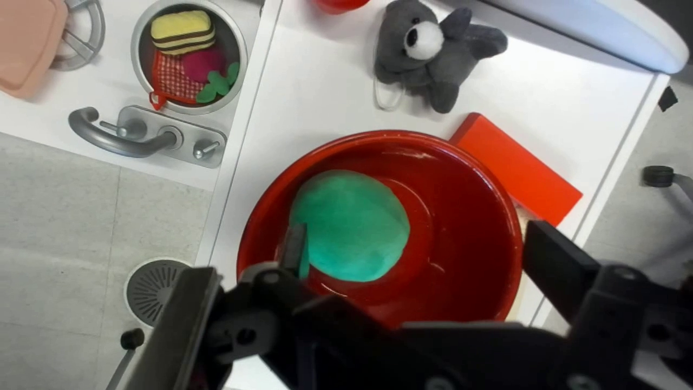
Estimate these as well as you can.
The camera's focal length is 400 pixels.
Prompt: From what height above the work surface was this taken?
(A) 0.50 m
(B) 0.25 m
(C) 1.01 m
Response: (B) 0.25 m

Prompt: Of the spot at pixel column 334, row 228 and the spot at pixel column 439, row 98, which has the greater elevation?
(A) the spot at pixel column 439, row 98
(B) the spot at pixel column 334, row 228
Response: (B) the spot at pixel column 334, row 228

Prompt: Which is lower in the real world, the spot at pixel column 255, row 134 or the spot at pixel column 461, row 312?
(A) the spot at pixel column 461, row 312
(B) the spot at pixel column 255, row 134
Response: (B) the spot at pixel column 255, row 134

